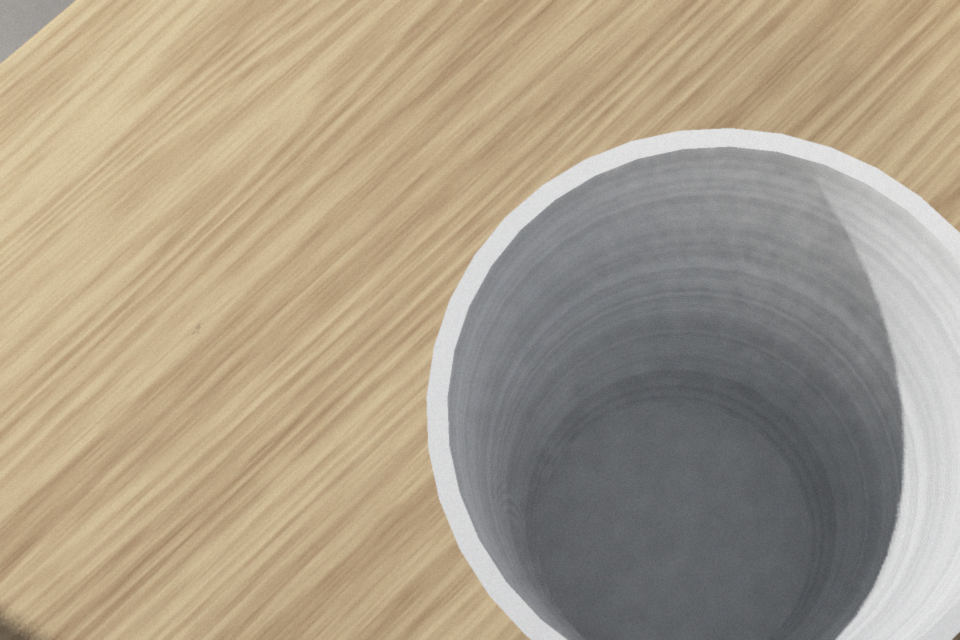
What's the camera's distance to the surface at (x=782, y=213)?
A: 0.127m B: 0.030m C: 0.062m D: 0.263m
D
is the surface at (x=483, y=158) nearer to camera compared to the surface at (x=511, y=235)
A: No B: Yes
A
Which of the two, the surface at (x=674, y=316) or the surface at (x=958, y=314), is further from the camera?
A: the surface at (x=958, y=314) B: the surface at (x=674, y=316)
B
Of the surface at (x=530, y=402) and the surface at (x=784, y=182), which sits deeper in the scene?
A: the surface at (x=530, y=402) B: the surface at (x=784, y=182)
A
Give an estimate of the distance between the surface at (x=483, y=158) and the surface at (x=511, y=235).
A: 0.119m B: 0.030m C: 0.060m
A
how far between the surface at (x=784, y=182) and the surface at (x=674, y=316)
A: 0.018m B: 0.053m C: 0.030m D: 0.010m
B
